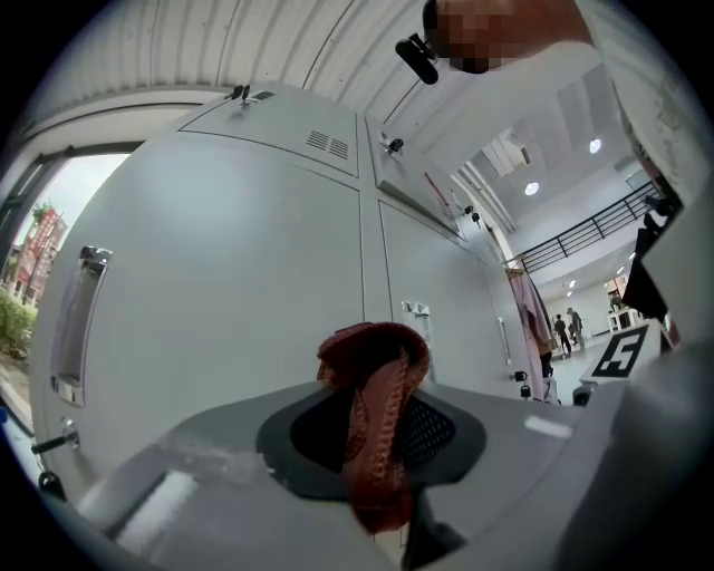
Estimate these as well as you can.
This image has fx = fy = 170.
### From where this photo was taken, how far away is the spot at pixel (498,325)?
The distance from the camera to the spot at pixel (498,325) is 28.8 centimetres.

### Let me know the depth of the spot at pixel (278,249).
The camera sees the spot at pixel (278,249) at a depth of 11.9 centimetres.

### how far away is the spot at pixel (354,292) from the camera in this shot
The spot at pixel (354,292) appears at a camera distance of 14.0 centimetres.

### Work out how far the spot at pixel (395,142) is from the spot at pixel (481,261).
The distance separating the spot at pixel (395,142) and the spot at pixel (481,261) is roughly 33.1 centimetres.

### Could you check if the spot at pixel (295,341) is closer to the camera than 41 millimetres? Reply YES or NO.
NO

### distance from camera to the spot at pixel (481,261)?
The range from the camera to the spot at pixel (481,261) is 36.1 centimetres.

